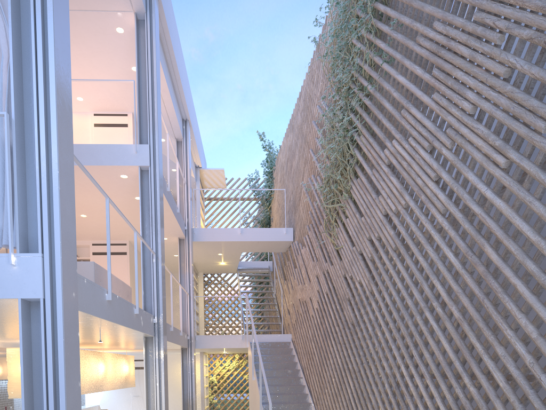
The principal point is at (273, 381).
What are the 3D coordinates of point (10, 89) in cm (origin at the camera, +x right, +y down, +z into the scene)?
(-102, -113, 171)

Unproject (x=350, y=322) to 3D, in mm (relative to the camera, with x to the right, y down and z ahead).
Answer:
(599, -458, 3386)

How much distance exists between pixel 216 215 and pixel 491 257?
6330mm

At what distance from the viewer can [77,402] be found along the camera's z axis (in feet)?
5.71

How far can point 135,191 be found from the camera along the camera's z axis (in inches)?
154

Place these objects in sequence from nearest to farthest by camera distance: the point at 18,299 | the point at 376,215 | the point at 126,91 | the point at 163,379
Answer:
the point at 18,299 → the point at 376,215 → the point at 163,379 → the point at 126,91

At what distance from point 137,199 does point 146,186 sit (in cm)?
64

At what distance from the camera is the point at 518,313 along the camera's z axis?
1.59 metres

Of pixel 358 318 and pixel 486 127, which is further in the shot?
pixel 358 318

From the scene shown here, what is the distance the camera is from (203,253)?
19.8ft

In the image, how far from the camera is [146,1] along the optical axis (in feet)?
11.2

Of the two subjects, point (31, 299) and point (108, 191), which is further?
point (108, 191)

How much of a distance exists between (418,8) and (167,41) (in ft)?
8.95

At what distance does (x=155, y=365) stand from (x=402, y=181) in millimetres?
2189

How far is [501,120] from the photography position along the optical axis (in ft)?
5.41

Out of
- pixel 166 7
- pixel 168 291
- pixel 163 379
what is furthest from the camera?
pixel 168 291

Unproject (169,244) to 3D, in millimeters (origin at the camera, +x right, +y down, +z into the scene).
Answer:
(-1314, -1738, 5557)

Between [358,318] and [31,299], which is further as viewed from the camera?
[358,318]

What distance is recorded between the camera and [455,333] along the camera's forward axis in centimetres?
198

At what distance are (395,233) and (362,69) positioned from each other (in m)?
1.32

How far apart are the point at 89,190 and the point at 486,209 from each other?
3380 millimetres

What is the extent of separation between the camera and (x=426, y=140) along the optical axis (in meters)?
2.21

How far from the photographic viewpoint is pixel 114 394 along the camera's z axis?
7.19 meters
